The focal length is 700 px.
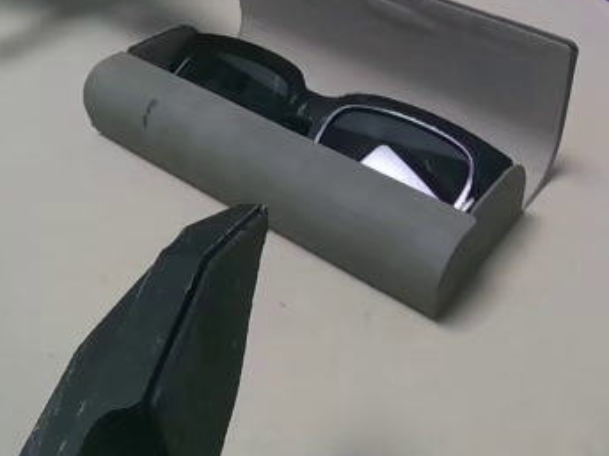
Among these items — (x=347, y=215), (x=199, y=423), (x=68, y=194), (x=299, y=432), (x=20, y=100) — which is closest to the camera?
(x=199, y=423)

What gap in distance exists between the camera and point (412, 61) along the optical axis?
27.1 centimetres

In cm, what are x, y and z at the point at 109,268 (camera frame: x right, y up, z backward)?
(-5.8, -1.2, -22.1)

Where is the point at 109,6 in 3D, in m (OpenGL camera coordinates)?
(-0.093, 0.107, -0.341)

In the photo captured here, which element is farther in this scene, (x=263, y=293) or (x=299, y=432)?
(x=263, y=293)

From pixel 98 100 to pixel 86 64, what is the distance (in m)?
0.054

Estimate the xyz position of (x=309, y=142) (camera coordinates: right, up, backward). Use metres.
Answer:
(0.002, 0.027, -0.222)

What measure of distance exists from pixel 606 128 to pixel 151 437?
9.22 inches

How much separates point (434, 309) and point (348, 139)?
0.063m

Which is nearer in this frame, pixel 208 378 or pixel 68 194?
pixel 208 378

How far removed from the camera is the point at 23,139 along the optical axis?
10.52 inches

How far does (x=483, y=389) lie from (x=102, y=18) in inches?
9.75

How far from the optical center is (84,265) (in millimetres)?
222

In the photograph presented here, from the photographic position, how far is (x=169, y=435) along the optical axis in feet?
0.281

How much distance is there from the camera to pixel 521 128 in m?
0.256

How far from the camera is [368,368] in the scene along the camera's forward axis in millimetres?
193

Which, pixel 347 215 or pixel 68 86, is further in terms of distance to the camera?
pixel 68 86

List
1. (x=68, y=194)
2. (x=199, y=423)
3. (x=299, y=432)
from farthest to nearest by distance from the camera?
(x=68, y=194)
(x=299, y=432)
(x=199, y=423)

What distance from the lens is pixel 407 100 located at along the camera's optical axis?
0.280 metres

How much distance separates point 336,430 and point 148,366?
0.342ft

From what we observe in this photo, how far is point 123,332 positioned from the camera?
91mm

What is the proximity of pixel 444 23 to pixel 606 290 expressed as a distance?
4.36 inches

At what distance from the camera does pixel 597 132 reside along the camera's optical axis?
0.864 feet
